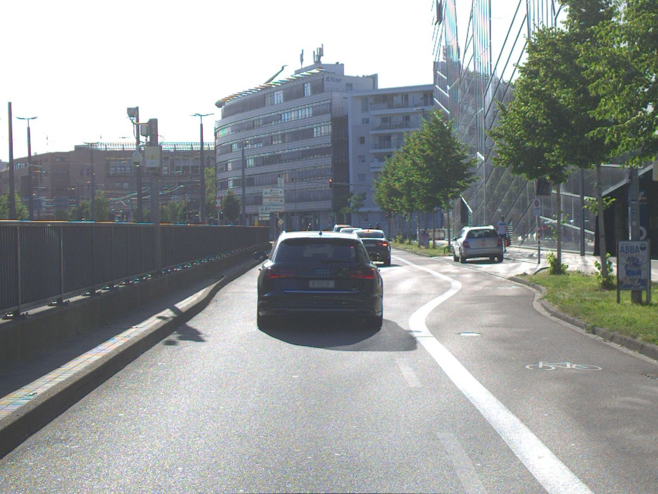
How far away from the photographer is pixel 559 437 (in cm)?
1030

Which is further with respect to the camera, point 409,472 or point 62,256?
point 62,256

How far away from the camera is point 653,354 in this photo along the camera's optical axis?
1711 centimetres

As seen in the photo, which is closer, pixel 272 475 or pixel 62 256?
pixel 272 475

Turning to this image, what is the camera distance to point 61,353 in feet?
49.1

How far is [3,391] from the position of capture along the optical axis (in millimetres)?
11629

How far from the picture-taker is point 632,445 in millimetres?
9950

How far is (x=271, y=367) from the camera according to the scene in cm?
1516

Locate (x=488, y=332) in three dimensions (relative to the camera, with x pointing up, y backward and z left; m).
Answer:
(-1.21, -20.21, -2.29)

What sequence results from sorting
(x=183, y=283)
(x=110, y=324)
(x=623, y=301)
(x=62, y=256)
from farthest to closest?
(x=183, y=283), (x=623, y=301), (x=110, y=324), (x=62, y=256)

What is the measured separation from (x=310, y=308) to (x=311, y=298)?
0.44ft

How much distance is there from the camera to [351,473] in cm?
878

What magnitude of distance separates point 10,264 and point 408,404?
14.3 ft

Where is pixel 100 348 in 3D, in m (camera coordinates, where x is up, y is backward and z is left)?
(-1.11, -15.65, 2.53)

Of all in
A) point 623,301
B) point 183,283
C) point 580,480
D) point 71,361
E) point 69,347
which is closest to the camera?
point 580,480

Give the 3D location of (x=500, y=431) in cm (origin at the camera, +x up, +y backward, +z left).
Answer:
(-137, -1057, -129)

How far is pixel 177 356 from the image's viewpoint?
16.3m

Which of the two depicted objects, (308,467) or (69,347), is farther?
(69,347)

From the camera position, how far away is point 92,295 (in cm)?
1940

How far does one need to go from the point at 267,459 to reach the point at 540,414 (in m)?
3.05

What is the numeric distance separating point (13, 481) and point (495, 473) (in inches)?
115

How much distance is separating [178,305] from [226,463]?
577 inches

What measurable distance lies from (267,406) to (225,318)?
1074cm
